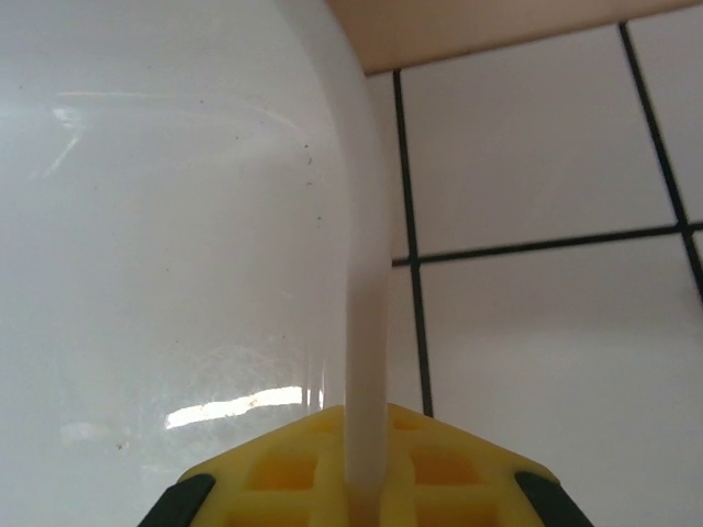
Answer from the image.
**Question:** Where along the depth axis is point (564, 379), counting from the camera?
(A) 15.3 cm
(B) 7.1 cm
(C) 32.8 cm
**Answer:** A

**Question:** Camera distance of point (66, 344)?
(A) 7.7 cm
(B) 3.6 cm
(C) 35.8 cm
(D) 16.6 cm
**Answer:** D

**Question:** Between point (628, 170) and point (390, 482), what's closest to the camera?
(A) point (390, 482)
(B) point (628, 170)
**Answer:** A

